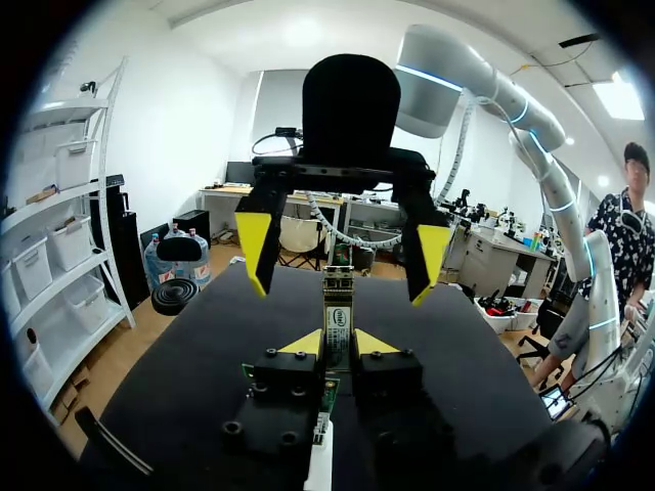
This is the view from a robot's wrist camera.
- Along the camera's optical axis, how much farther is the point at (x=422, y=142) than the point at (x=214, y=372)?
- about 7.6ft
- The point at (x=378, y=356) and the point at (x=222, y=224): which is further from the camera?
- the point at (x=222, y=224)
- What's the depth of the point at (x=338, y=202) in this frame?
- about 7.4ft
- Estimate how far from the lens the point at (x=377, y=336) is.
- about 1.2ft
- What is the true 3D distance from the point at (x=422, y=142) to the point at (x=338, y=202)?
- about 5.1ft
